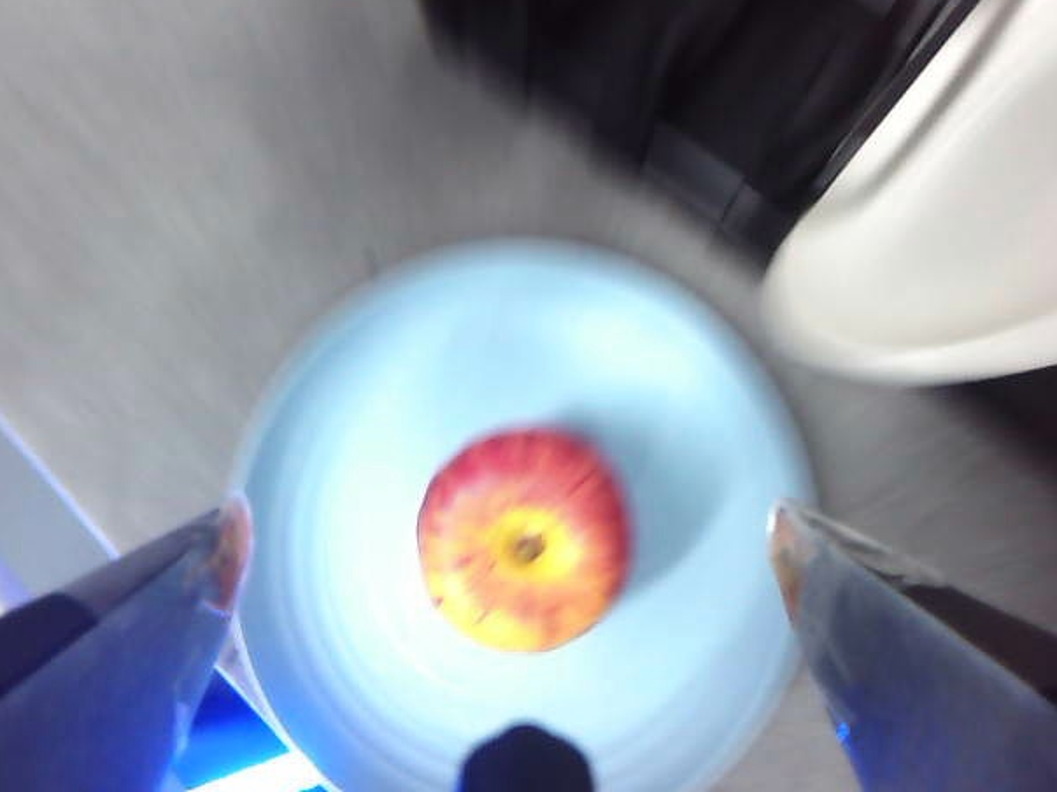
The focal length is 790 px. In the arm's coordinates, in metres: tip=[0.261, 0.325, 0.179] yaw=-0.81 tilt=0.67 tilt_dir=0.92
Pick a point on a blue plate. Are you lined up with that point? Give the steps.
Blue plate: at (482, 337)
Spot straight below the gripper: (561, 566)
Error right in the image ≈ -0.029 m
Error up in the image ≈ 0.084 m
Image right, in the arm's axes = (cos(yaw), sin(yaw)) = (cos(-0.81), sin(-0.81)) = (0.689, -0.724)
Image up, in the arm's axes = (-sin(yaw), cos(yaw)) = (0.724, 0.689)
Move = error right · image right + error up · image up = -0.029 · (0.689, -0.724) + 0.084 · (0.724, 0.689) = (0.041, 0.079) m
Target = tip + move = (0.261, 0.325) + (0.041, 0.079) = (0.302, 0.404) m
Length of the move = √(0.041² + 0.079²) = 0.089 m
Lined up (within 0.02 m)? 0.089 ≥ 0.02, so no
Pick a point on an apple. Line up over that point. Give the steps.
Apple: at (524, 538)
Spot straight below the gripper: (561, 566)
Error right in the image ≈ -0.007 m
Error up in the image ≈ 0.005 m
Image right, in the arm's axes = (cos(yaw), sin(yaw)) = (cos(-0.81), sin(-0.81)) = (0.689, -0.724)
Image up, in the arm's axes = (-sin(yaw), cos(yaw)) = (0.724, 0.689)
Move = error right · image right + error up · image up = -0.007 · (0.689, -0.724) + 0.005 · (0.724, 0.689) = (-0.001, 0.009) m
Target = tip + move = (0.261, 0.325) + (-0.001, 0.009) = (0.260, 0.334) m
Length of the move = √((-0.001)² + 0.009²) = 0.009 m
Already lined up (within 0.02 m)? 0.009 < 0.02, so yes
